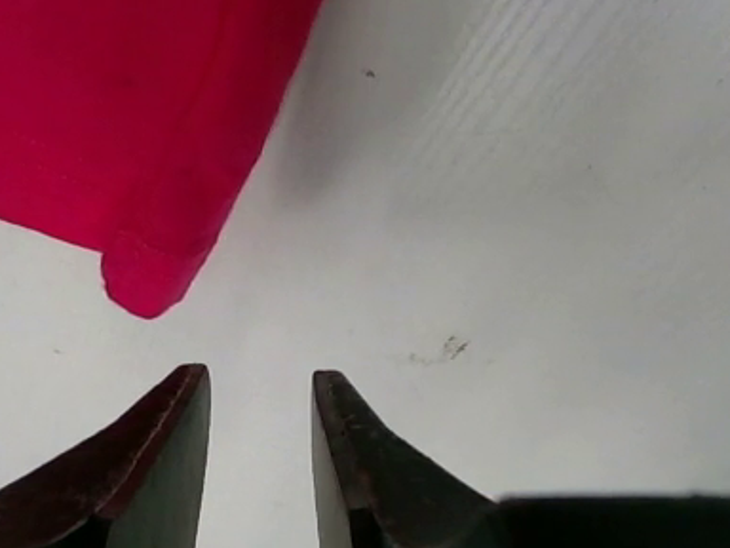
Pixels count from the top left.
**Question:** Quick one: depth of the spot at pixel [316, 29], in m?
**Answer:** It's about 0.148m away.

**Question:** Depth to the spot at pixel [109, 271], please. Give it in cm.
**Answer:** It's 17.9cm away.

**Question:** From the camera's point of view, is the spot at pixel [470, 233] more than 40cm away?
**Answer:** No.

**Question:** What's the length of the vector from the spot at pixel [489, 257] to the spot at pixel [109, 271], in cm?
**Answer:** About 9.4cm apart.

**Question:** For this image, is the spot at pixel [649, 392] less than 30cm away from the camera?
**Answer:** Yes.

